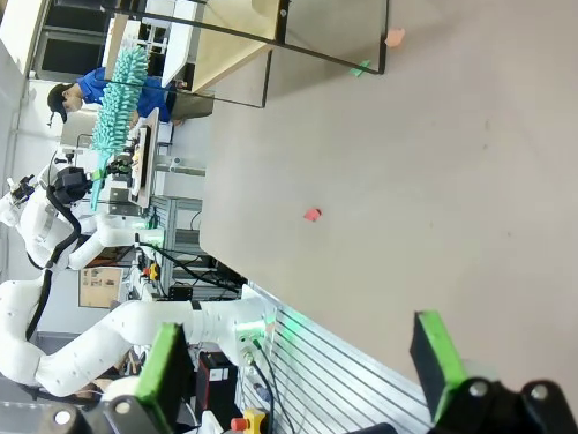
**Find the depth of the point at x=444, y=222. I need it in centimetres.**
41.7

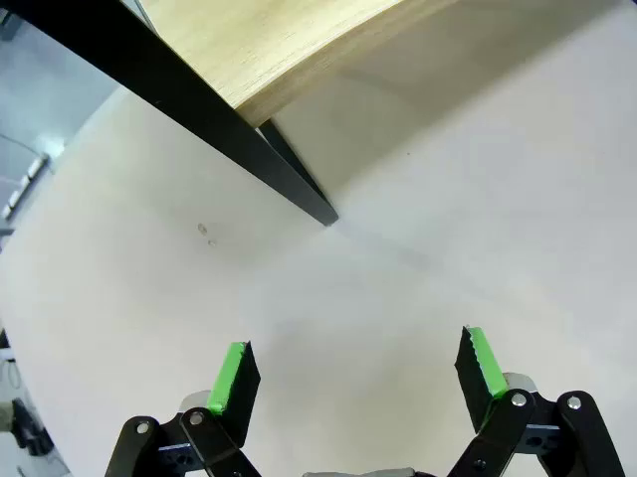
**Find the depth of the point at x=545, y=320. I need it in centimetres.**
20.9

